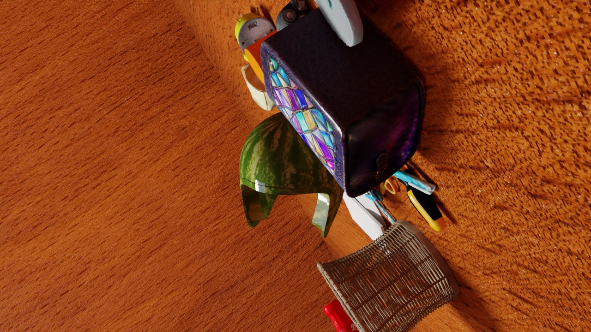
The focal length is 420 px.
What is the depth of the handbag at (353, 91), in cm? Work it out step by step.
Opposite edges: (290, 23), (402, 165)
Actual size: about 24.5 cm
Size in the image = sqrt((402 - 290)^2 + (165 - 23)^2) = 181 px
Distance = focal length * actual size / size in the image = 420 * 24.5 / 181 = 56.9 cm
